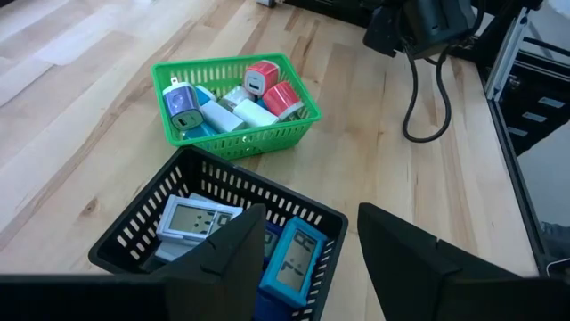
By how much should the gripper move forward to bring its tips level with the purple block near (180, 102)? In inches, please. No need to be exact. Something like 7in.
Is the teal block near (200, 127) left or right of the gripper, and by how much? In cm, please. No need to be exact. 10cm left, more or less.
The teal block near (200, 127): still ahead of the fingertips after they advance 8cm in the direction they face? yes
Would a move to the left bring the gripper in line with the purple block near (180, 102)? yes
